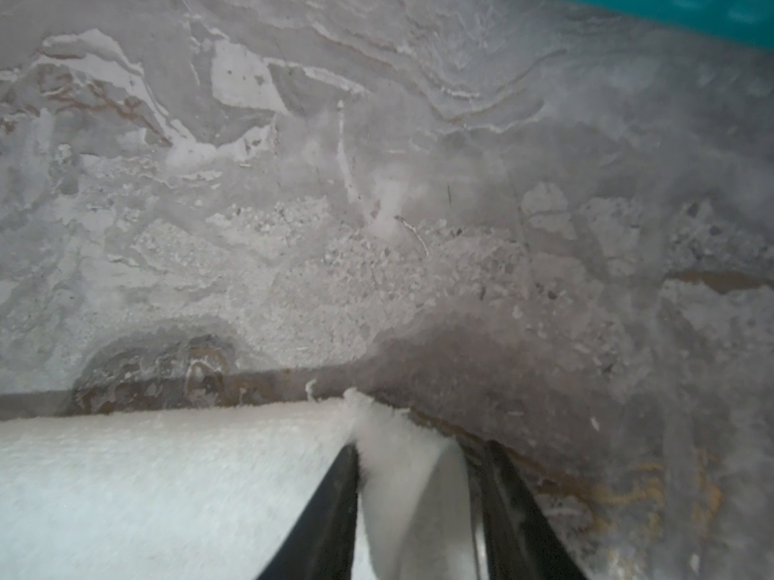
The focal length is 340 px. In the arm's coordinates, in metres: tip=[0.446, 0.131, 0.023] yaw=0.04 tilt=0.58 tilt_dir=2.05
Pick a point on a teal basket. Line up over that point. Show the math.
Teal basket: at (757, 8)
Where the gripper would land: (415, 461)
Gap right in the picture ≈ 0.074 m
Gap up in the picture ≈ 0.095 m
Picture right, in the arm's axes = (cos(yaw), sin(yaw)) = (cos(0.04), sin(0.04)) = (0.999, 0.040)
Picture up, in the arm's axes = (-sin(yaw), cos(yaw)) = (-0.040, 0.999)
Move = gap right × picture right + gap up × picture up = 0.074 × (0.999, 0.040) + 0.095 × (-0.040, 0.999) = (0.070, 0.098) m
Goal = tip + move = (0.446, 0.131) + (0.070, 0.098) = (0.516, 0.229) m
Length of the move = √(0.070² + 0.098²) = 0.120 m
Already lined up (within 0.02 m)? 0.120 ≥ 0.02, so no
